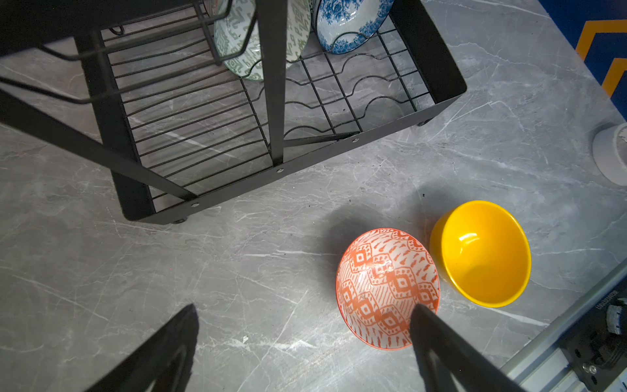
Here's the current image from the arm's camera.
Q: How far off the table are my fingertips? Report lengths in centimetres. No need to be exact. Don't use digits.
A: Nineteen centimetres
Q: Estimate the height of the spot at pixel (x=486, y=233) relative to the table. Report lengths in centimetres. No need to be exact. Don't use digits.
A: Three centimetres
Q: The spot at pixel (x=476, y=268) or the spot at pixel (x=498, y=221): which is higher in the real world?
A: The spot at pixel (x=498, y=221)
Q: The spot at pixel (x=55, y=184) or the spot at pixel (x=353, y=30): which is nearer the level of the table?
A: The spot at pixel (x=55, y=184)
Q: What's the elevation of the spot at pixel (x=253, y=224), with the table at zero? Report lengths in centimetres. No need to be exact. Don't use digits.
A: Zero centimetres
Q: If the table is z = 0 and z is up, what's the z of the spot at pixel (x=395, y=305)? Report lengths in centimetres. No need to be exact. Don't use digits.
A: Two centimetres
